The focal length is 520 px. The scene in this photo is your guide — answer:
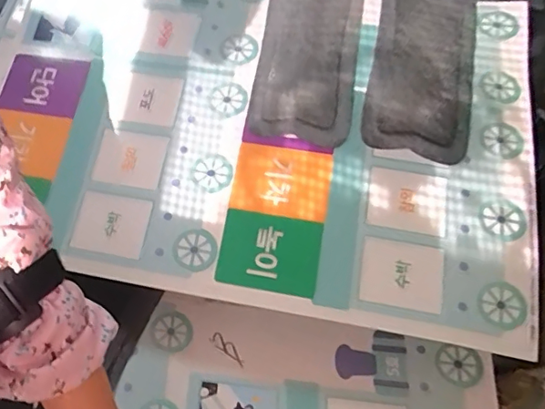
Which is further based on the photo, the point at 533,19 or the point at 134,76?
the point at 533,19

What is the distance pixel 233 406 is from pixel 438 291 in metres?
0.20

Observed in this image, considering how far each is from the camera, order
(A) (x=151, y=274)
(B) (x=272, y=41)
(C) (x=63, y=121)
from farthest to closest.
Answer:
(B) (x=272, y=41)
(C) (x=63, y=121)
(A) (x=151, y=274)

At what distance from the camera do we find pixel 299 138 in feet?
1.71

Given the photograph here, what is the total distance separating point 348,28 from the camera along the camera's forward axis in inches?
23.29

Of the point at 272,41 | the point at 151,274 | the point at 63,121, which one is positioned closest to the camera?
the point at 151,274

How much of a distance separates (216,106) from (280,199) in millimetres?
121

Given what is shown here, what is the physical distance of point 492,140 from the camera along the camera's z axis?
1.793 feet

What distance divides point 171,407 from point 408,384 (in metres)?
0.21

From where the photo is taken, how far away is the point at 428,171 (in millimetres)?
522

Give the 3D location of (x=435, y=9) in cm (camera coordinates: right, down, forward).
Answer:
(16.0, -19.8, 60.6)

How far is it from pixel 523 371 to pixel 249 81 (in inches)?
14.29

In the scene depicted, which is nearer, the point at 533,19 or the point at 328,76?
the point at 328,76

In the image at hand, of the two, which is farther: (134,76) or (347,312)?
(134,76)

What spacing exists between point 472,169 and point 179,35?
31.9 cm

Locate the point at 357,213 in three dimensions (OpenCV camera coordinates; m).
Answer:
(0.073, 0.010, 0.496)

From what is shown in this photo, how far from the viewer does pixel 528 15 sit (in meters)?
0.61

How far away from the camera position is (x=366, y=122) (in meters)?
0.54

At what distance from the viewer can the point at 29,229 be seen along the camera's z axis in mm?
276

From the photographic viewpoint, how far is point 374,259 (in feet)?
1.56

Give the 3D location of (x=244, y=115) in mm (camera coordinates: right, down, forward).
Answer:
(-31, -87, 534)

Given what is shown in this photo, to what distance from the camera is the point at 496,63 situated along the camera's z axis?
585 mm

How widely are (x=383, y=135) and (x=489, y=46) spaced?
16.0 cm
